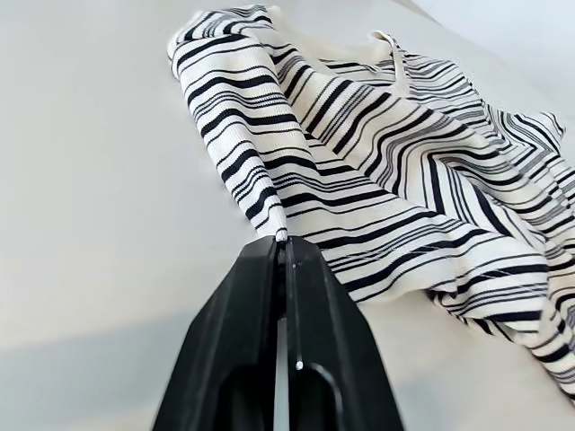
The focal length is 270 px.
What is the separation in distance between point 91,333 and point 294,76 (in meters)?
0.162

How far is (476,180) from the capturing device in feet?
0.644

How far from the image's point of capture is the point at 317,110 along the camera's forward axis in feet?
0.529

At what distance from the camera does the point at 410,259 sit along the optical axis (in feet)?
0.415

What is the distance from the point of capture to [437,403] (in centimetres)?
12.0

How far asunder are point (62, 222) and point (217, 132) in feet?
0.232

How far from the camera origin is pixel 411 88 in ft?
0.826

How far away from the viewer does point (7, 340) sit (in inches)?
3.04

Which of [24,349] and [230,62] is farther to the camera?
[230,62]

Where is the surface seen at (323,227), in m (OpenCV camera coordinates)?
(0.016, -0.001, 0.125)

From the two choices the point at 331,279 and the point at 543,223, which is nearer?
the point at 331,279

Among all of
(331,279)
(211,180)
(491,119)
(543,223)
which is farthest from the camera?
(491,119)

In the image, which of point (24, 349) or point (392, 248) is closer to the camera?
point (24, 349)

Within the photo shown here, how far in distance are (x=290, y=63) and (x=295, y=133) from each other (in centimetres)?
6.2

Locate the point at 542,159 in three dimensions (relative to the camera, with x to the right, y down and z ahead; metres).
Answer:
(0.231, -0.065, 0.247)

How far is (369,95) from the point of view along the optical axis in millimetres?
165

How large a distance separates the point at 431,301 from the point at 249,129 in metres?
0.125

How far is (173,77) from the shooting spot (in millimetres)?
153

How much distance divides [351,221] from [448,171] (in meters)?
0.086

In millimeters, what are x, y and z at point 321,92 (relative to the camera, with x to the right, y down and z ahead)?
(19, -82, 161)

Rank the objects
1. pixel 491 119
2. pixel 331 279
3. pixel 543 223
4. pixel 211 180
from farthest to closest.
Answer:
pixel 491 119 → pixel 543 223 → pixel 211 180 → pixel 331 279

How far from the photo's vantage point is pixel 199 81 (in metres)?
0.138

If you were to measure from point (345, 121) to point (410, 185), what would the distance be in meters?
0.054
